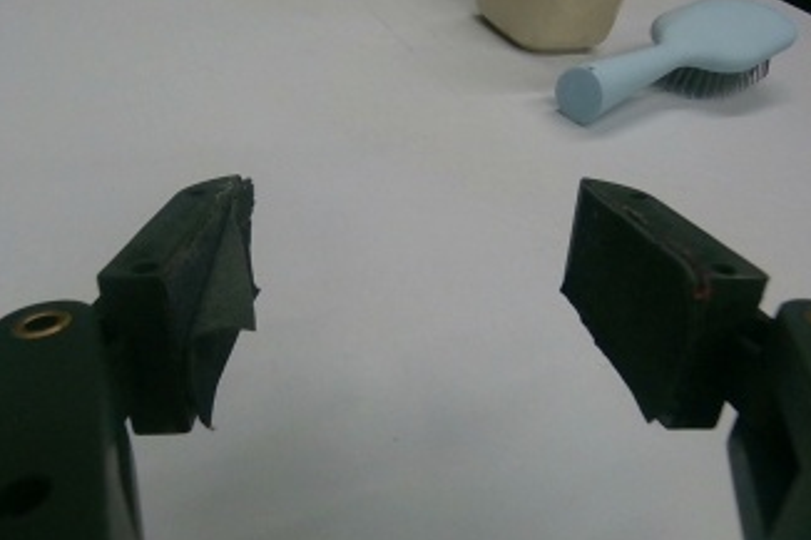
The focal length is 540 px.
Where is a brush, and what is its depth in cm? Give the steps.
Location: (717, 36)
Opposite edges: (664, 16), (683, 93)
Apparent span = sqrt((683 - 664)**2 + (93 - 16)**2) = 79 px
Real span ~ 5.2 cm
Distance = focal length * real span / apparent span = 540 * 5.2 / 79 = 35.5 cm
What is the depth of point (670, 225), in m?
0.089
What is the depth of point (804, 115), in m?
0.374
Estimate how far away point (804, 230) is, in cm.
25.7
